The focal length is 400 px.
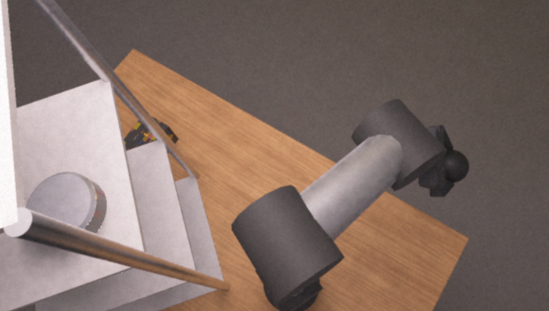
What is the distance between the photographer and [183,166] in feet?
2.841

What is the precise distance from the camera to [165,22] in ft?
6.682

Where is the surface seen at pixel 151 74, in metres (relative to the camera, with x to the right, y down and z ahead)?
(-0.331, -0.217, 1.076)

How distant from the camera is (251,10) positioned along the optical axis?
2.009 meters

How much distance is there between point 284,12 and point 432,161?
1617 millimetres

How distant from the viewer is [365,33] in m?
1.890

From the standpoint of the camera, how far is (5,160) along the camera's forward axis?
28.0 centimetres

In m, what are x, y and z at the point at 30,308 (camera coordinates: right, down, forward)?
(-0.961, 0.602, 1.574)

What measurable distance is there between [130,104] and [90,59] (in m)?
0.117

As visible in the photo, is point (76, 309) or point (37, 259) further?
point (76, 309)

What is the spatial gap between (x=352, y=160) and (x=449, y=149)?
14.34 inches

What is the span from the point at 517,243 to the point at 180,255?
1.339m

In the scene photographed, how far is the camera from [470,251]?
1.487 m

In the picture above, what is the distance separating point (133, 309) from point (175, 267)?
1.335 feet

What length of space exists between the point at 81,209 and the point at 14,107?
6.95 inches

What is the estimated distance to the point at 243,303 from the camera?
0.838 meters

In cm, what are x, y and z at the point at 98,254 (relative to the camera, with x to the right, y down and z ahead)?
(-15.2, 8.5, 34.6)

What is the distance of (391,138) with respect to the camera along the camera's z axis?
0.525m

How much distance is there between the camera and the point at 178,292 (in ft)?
2.794
